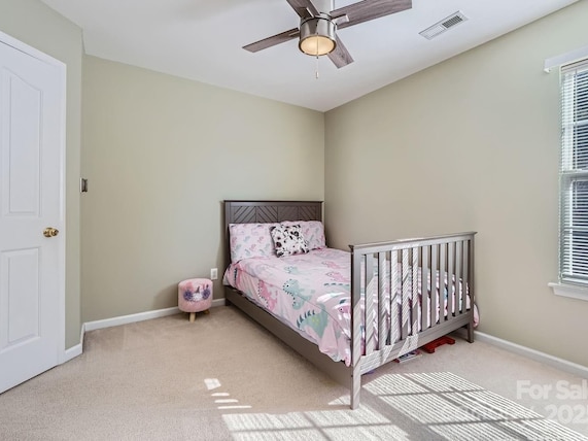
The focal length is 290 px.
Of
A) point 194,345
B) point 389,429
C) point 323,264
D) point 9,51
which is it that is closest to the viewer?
point 389,429

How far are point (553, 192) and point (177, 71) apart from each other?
3461 mm

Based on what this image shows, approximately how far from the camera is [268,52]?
2.59m

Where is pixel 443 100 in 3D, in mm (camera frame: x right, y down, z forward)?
(1394, -1121, 2704)

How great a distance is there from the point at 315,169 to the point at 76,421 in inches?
139

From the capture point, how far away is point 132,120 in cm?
286

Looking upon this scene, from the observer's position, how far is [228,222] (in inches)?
133

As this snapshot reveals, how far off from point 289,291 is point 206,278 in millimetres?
1473

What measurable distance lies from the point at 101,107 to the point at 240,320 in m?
2.44

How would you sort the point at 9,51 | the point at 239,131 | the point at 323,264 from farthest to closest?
1. the point at 239,131
2. the point at 323,264
3. the point at 9,51

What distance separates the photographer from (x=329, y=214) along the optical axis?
417cm

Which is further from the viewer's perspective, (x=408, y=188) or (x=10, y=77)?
(x=408, y=188)

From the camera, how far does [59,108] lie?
205 cm

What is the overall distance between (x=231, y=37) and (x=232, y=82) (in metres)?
0.90

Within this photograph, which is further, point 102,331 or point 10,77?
point 102,331

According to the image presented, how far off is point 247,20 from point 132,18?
0.86 m

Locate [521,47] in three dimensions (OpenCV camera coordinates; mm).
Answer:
(1724, -1308, 2195)

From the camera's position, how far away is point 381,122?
3328 millimetres

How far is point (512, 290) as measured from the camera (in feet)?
7.47

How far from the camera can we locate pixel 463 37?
2.33m

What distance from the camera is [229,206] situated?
3.37 m

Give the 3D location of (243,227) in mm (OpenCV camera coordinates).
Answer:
(-577, 76, 3294)

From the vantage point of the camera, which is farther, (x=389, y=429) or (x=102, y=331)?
(x=102, y=331)
